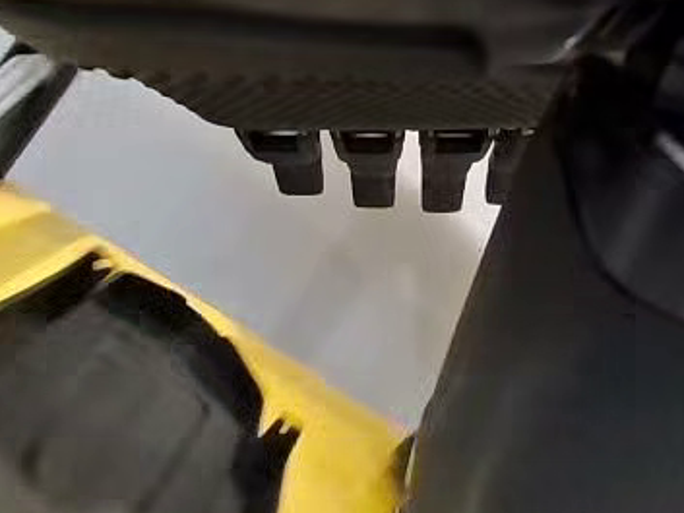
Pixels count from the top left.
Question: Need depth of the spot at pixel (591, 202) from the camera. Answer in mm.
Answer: 59 mm

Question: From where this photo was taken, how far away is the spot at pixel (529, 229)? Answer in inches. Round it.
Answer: 3 in

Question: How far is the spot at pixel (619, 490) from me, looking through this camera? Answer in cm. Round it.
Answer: 7 cm

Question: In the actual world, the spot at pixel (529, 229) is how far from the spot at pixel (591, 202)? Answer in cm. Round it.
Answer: 1 cm

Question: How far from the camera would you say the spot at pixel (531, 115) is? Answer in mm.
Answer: 82 mm

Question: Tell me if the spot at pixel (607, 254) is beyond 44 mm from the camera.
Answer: Yep

